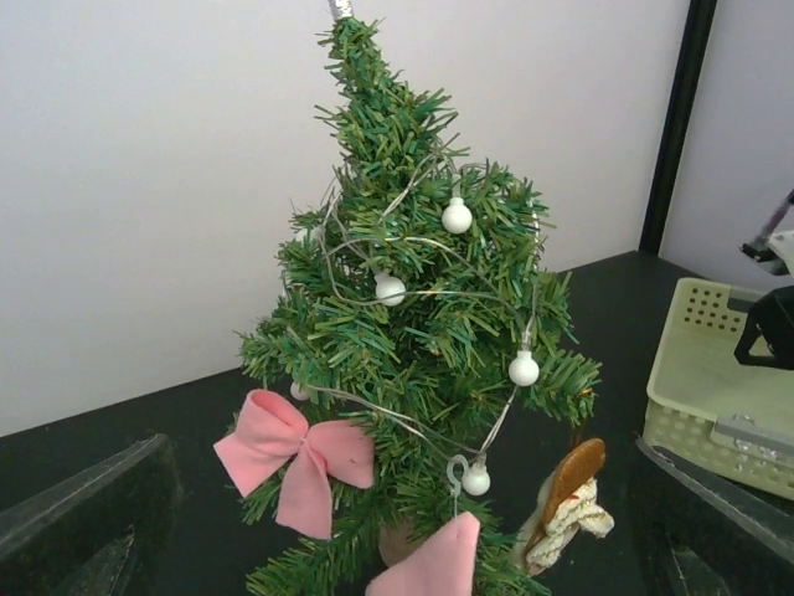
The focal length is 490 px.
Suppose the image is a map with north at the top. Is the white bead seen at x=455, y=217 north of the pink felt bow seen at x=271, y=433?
Yes.
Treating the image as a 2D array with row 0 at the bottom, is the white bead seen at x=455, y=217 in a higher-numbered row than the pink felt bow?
Yes.
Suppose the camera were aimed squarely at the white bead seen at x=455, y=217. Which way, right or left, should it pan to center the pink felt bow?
Left.
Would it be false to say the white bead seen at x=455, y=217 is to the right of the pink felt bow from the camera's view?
No.
